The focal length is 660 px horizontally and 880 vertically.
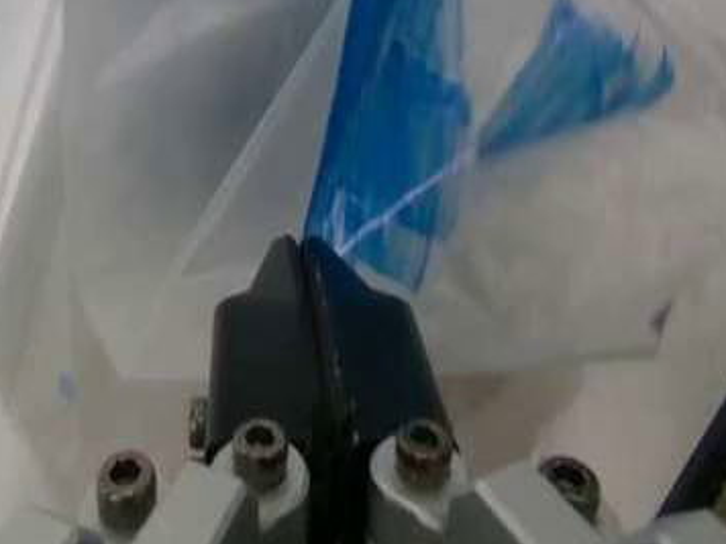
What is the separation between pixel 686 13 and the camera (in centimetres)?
54.9

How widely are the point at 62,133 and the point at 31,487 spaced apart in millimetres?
114

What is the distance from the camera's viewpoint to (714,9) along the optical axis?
0.57 m

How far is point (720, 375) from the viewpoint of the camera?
0.66 meters

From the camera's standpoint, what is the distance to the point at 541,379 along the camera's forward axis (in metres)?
0.48

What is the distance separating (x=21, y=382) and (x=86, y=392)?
0.03m

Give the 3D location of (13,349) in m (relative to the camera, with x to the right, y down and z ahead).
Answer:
(-0.141, 0.024, 0.249)

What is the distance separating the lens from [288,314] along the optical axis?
11.6 centimetres

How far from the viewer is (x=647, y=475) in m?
0.60

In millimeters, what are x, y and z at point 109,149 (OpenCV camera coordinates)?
(-101, -37, 251)

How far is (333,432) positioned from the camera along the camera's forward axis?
97mm

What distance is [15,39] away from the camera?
240 mm

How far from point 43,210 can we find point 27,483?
0.292 feet

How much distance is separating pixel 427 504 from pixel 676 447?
598 millimetres

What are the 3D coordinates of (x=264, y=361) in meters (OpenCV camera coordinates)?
(-0.016, 0.011, 0.106)

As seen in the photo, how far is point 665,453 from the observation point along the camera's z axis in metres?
0.61
